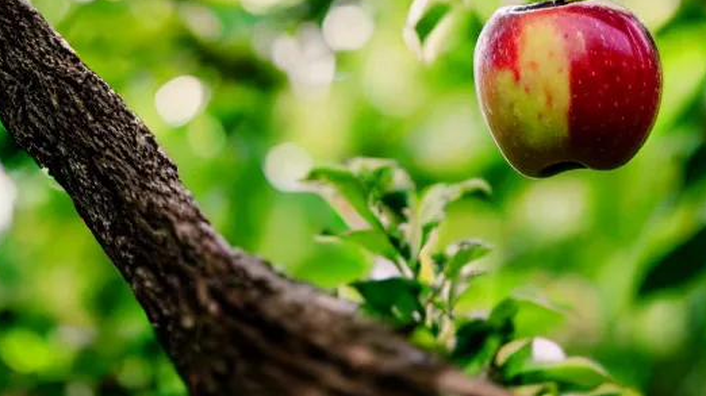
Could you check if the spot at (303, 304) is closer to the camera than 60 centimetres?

yes

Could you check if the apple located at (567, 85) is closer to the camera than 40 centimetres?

no

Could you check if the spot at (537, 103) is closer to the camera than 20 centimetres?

no

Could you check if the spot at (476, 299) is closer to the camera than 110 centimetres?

yes

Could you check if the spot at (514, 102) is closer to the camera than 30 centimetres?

no

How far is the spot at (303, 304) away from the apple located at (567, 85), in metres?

approximately 0.24 metres

